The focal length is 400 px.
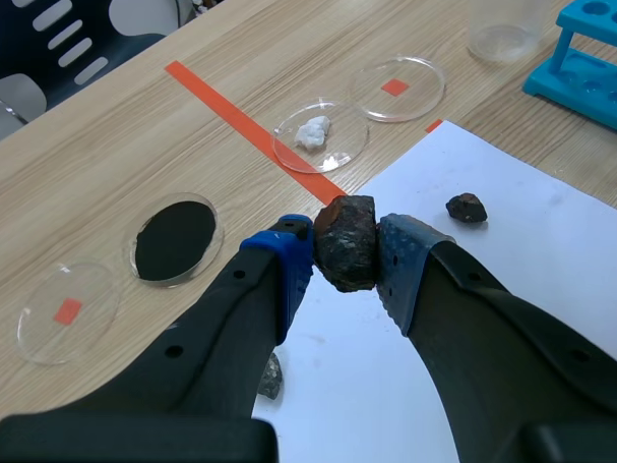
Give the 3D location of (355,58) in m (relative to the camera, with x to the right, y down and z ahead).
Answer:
(0.050, -0.186, 0.431)

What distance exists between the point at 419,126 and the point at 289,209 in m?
0.140

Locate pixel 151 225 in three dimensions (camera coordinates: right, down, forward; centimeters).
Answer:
(-13.9, -0.5, 35.5)

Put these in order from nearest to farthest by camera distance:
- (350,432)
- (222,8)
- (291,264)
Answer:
(291,264), (350,432), (222,8)

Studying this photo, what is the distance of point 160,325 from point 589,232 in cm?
31.6

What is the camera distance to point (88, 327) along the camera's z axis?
31.5 centimetres

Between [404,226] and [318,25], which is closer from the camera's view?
[404,226]

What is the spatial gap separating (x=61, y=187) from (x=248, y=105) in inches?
8.35

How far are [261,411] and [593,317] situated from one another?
0.705 ft

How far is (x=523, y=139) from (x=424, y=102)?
3.74 inches

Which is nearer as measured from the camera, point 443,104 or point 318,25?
point 443,104

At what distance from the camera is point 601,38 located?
0.937ft

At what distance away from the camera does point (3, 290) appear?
13.95 inches

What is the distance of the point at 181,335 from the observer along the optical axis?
80 millimetres

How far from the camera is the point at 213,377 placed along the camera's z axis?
0.078 m

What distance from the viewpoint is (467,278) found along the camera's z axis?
0.323ft

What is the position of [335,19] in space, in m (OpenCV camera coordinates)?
(0.033, -0.253, 0.479)

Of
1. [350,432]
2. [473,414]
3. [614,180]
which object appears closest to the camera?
[473,414]

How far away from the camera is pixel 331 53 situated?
0.444 metres

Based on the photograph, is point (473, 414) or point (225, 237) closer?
point (473, 414)

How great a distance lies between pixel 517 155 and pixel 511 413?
0.290 metres

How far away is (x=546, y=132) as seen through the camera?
1.073ft

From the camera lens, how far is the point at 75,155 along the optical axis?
1.438 ft
